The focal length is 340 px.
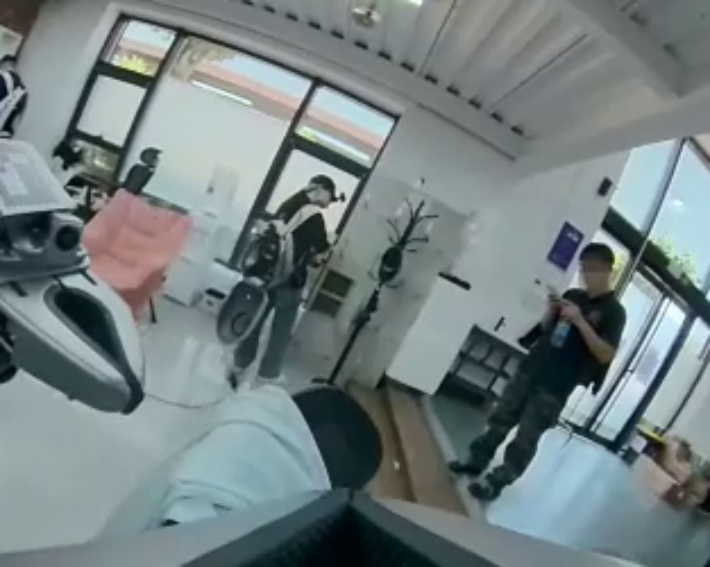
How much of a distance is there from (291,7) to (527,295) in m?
3.666

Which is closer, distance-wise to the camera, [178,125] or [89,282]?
[89,282]

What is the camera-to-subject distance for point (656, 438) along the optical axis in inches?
153.39

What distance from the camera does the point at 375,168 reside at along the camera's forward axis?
3.270 m

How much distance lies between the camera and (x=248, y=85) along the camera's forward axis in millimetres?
3346

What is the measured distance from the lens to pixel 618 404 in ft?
13.410

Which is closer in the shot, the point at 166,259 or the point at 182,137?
the point at 166,259

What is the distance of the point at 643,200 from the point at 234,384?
4.989m

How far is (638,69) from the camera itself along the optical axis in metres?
1.310

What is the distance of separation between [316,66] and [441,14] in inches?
57.76

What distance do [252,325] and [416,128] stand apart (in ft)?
7.926

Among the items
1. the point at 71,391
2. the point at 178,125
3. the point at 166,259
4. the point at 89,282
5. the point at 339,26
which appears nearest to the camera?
the point at 71,391

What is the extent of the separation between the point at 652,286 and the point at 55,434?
6056 millimetres

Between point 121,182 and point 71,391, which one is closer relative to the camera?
point 71,391

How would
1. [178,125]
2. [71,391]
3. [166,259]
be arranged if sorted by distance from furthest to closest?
[178,125] → [166,259] → [71,391]

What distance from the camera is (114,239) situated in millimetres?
2173

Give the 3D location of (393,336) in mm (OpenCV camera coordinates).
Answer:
(351, 483, 3070)

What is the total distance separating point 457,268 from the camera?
333.8cm

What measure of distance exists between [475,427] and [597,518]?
135.8 centimetres

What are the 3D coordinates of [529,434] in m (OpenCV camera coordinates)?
(0.962, 0.813, 1.648)

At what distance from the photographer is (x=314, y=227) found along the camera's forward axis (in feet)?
7.632

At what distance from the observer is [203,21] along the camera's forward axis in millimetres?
2981

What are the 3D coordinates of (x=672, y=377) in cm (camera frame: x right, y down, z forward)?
(493.9, 135.4, 405.9)
